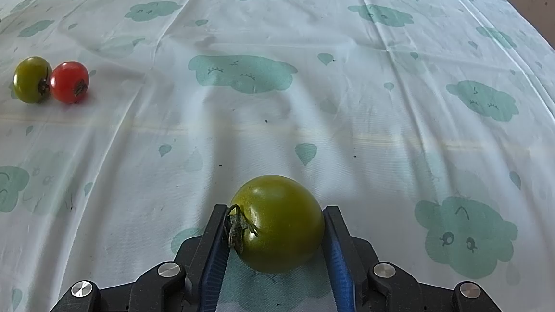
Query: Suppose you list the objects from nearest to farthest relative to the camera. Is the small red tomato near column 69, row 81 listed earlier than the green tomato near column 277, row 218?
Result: No.
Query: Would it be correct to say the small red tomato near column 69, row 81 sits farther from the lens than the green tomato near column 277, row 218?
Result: Yes.
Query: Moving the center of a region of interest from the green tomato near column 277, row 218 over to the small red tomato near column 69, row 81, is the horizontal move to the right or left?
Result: Left.
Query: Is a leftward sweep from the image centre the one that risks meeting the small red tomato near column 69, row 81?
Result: Yes.
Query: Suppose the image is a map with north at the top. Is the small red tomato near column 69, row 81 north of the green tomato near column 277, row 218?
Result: Yes.
